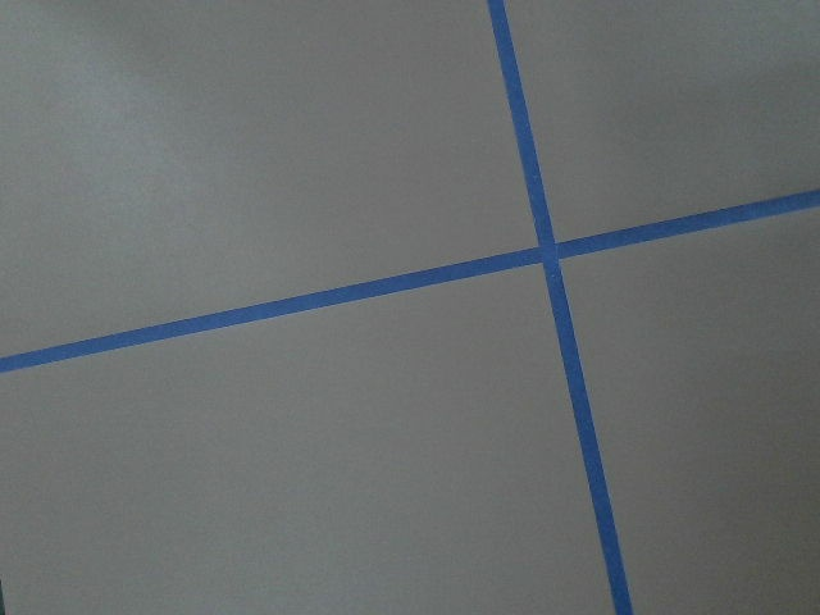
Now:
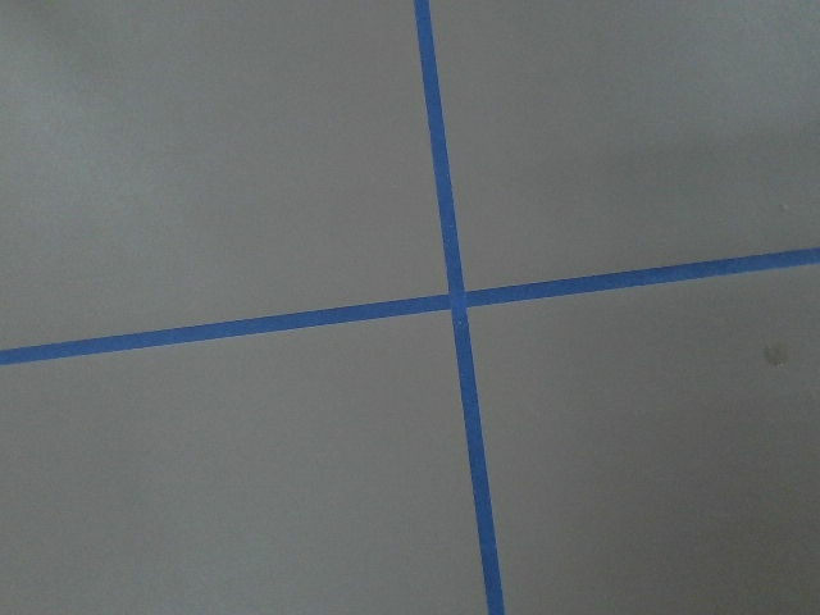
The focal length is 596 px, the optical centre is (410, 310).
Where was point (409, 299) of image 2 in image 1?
[497, 255]
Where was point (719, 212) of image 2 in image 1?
out of view
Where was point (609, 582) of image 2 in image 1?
[732, 534]
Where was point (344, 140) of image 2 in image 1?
[416, 98]
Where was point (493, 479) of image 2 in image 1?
[600, 435]
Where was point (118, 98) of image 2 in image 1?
[183, 77]
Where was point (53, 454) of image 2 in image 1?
[148, 438]
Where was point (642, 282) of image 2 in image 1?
[744, 218]
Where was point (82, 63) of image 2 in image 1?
[145, 46]
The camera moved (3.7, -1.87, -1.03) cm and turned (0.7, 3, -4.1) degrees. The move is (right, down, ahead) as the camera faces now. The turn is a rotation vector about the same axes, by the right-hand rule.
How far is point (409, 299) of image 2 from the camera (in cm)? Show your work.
In image 1: (497, 255)
Lens distortion: small
With the camera's turn undone = (497, 255) rotated by (-0.7, -3, 4.1) degrees = (469, 268)
Disparity in x = 469 - 409 = 60 px
Pixels from centre = 469 - 410 = 59 px
Depth = (focal length * move right - pixels from centre * move ahead) / disparity = (596 * 3.7 - 59 * (-1.03)) / 60 = (2205.2 - (-60.77)) / 60 = 2265.97 / 60 = 37.8 cm
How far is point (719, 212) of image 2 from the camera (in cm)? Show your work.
In image 1: out of view, so can't triangulate
Depth by eye ~ 37.2 cm
